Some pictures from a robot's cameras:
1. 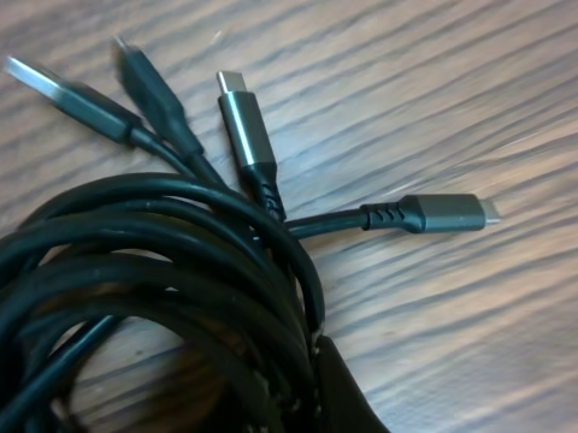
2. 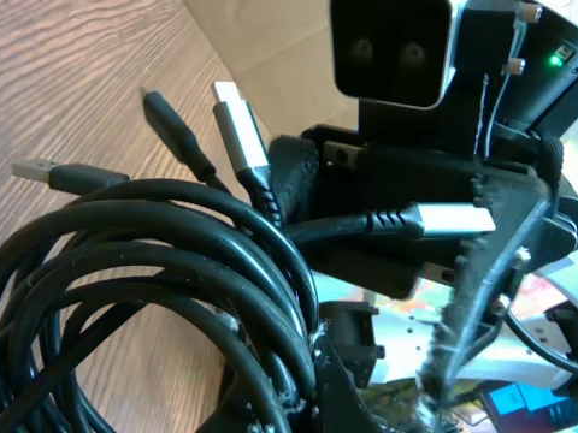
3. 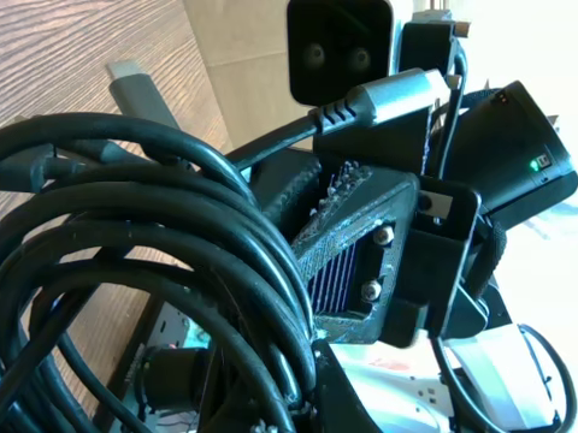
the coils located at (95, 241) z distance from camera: 7.3 cm
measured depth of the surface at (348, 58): 14.3 cm
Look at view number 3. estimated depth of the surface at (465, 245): 15.2 cm
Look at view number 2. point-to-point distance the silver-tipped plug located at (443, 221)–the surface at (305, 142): 7.2 cm
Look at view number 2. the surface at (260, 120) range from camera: 85.7 cm
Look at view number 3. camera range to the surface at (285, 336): 7.3 cm
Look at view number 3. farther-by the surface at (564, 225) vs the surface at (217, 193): 86.9 cm
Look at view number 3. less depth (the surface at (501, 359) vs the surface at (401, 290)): the surface at (401, 290)
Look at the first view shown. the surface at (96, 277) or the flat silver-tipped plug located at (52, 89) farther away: the flat silver-tipped plug located at (52, 89)
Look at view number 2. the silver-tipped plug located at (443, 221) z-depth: 11.7 cm
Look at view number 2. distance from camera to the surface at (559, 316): 38.7 cm
